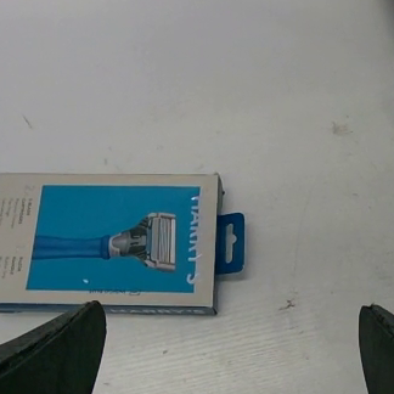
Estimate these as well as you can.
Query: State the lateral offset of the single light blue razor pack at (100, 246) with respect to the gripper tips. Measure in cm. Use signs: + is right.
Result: -11.6
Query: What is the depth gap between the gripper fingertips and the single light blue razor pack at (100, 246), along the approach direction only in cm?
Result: 16.4
